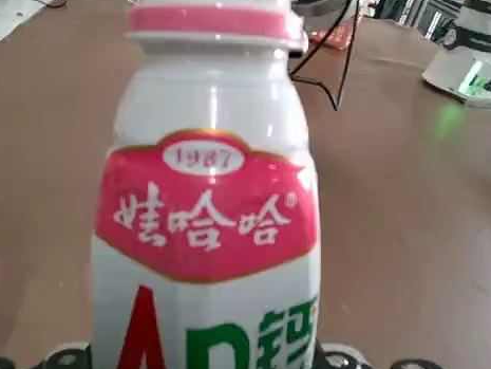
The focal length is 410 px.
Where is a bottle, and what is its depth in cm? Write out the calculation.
Location: (205, 244)
Endpoints: (100, 188), (316, 188)
Apparent size = 316 - 100 = 216 px
True size ≈ 4.5 cm
Distance = focal length · true size / apparent size = 410 · 4.5 / 216 = 8.5 cm
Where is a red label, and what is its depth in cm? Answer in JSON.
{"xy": [205, 209], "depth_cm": 7.7}
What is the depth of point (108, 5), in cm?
103.7
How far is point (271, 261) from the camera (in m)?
0.085
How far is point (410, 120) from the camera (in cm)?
80.4
